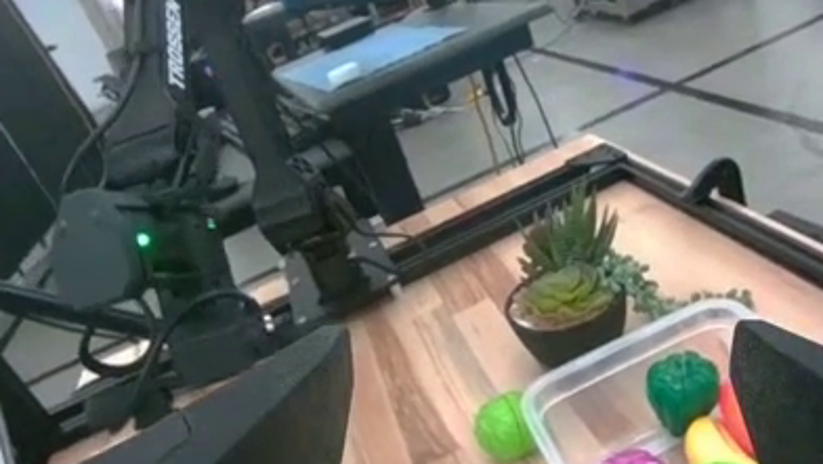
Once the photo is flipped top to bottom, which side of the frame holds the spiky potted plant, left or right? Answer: Right
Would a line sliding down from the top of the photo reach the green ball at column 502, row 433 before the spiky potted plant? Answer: No
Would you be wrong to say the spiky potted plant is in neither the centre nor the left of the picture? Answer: No
